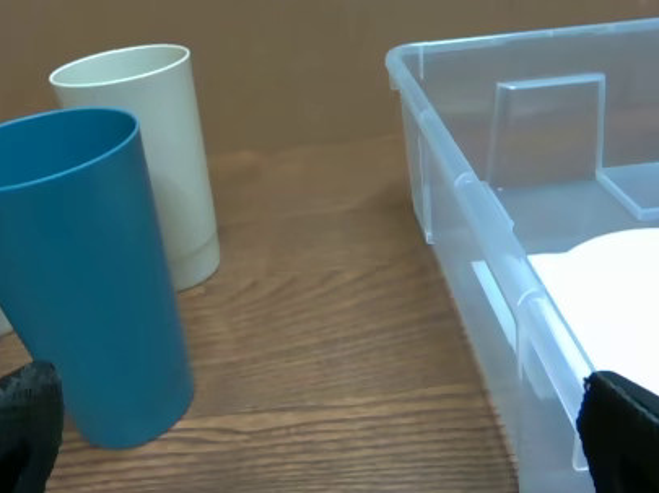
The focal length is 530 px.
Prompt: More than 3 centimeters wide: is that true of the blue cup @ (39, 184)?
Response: Yep

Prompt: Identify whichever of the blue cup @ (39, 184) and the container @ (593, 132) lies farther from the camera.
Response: The container

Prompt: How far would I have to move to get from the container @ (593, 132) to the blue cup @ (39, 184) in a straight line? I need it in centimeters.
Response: 42.7 centimeters

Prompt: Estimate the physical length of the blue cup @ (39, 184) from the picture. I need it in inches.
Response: 7.0 inches

